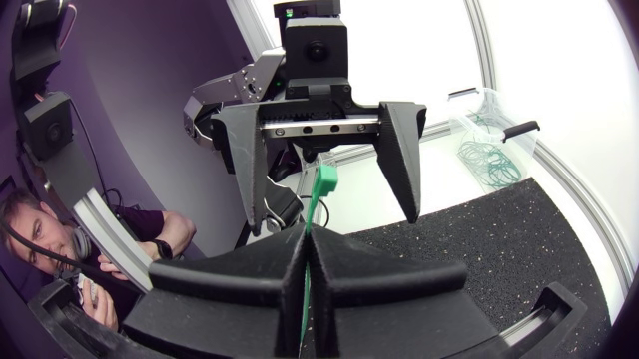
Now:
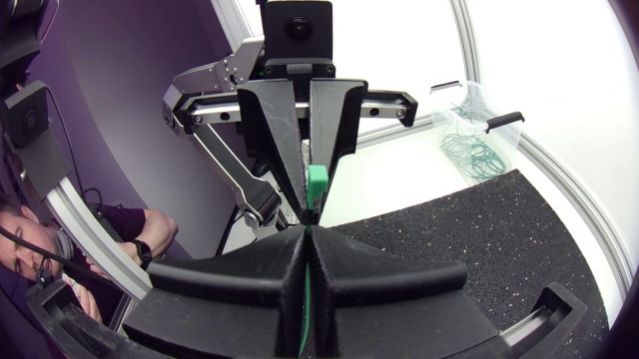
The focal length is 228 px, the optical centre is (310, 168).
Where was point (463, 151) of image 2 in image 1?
[480, 158]
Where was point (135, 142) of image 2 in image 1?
[152, 144]
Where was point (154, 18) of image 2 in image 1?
[169, 22]
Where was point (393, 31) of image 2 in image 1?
[411, 37]
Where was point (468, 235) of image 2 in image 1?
[483, 244]
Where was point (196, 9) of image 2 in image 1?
[211, 13]
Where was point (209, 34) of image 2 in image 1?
[225, 37]
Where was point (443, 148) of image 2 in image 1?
[460, 155]
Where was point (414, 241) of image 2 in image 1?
[431, 249]
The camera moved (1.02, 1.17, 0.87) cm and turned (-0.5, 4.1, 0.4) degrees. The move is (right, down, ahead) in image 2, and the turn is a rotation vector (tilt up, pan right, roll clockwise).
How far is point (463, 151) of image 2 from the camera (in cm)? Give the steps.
Match in image 1: (480, 158)
Lens distortion: too large to triangulate
Depth ≈ 43.1 cm
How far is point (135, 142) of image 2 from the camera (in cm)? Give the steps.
Match in image 1: (152, 144)
Lens distortion: too large to triangulate
Depth ≈ 113.0 cm
